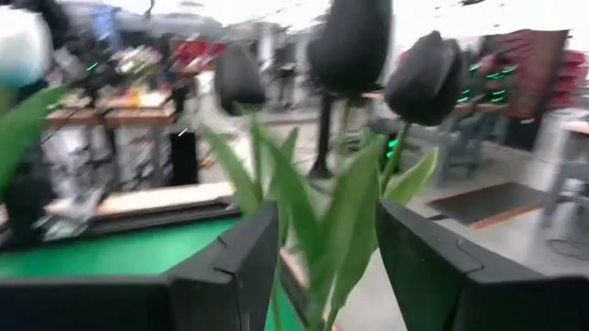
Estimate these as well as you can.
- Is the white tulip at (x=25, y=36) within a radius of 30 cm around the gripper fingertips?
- yes
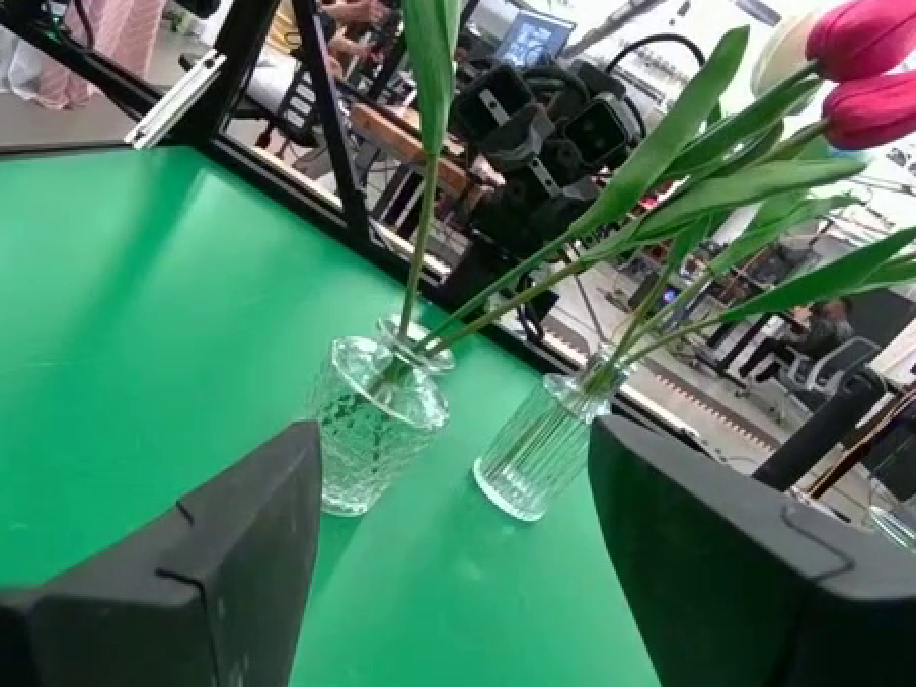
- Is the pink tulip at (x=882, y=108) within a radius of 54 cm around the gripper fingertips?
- yes
